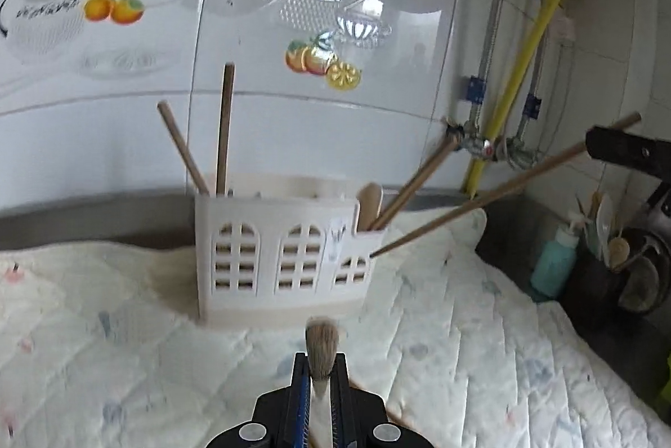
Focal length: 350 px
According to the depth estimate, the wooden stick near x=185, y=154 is 9.3 inches from the camera.
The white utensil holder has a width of 7.0 inches.
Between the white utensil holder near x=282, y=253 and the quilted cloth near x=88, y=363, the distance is 8.5 inches.
